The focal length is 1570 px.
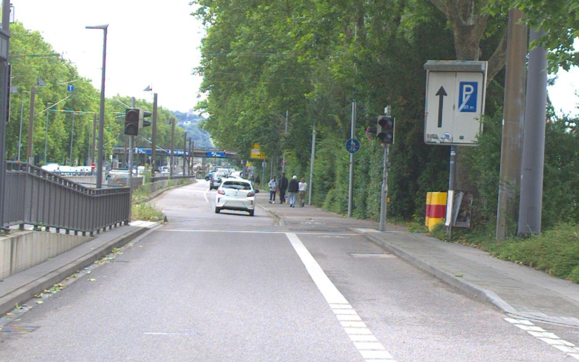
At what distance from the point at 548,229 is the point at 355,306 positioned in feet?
45.7

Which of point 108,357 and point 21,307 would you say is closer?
point 108,357

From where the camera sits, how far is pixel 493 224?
38185 mm

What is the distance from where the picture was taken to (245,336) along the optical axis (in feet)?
48.7

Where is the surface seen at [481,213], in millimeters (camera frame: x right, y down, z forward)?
(4589, 778, 37519)

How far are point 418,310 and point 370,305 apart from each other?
0.98m

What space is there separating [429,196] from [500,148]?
44.4 feet

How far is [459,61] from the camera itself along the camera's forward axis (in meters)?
46.4

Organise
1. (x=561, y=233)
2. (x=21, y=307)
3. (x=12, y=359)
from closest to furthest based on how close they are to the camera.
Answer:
1. (x=12, y=359)
2. (x=21, y=307)
3. (x=561, y=233)

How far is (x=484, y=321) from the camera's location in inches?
669

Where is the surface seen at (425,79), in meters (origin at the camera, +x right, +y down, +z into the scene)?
(4.00, -2.96, 46.30)

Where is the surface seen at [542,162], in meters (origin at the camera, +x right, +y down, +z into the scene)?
(5.10, -0.37, 31.69)

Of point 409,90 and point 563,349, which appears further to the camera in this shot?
point 409,90

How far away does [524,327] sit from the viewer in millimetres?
16395

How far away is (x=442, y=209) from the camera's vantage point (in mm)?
44842

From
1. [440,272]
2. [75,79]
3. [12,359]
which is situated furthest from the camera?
[75,79]

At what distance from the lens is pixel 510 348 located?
47.4 feet

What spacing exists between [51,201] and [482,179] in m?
17.8

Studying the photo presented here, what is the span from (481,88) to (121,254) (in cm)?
1236

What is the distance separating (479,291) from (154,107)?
24.1 meters

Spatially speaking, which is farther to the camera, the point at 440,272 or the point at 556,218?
the point at 556,218

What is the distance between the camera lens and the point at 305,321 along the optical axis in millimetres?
16563

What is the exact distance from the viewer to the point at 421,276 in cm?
2446
